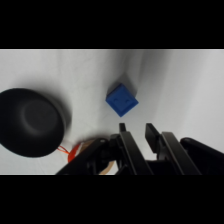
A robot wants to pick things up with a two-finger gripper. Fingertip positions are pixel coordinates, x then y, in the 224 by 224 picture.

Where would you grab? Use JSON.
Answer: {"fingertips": [[109, 109], [132, 88]]}

